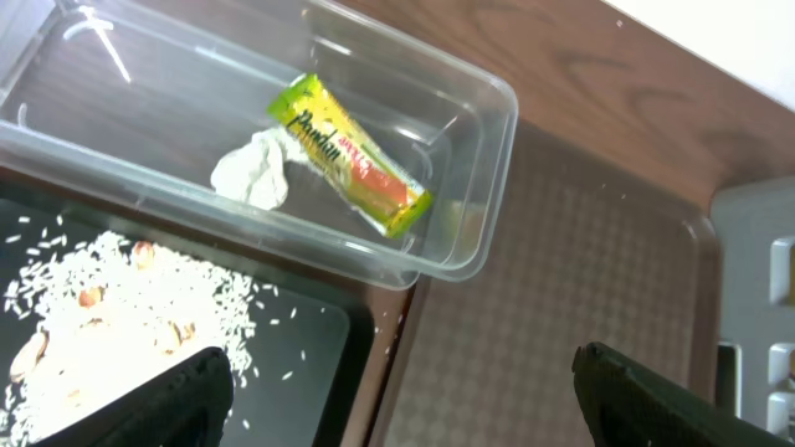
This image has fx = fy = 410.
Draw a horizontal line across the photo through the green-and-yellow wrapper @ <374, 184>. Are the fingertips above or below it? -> below
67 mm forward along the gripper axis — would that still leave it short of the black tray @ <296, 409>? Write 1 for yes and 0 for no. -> 1
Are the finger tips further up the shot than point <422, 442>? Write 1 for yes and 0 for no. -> 1
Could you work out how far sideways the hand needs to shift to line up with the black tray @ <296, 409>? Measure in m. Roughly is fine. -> 0.07 m left
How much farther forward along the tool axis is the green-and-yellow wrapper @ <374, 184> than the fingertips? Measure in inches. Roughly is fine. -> about 9 in
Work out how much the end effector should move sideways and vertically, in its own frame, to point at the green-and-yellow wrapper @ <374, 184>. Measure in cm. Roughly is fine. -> 2 cm left / 4 cm down
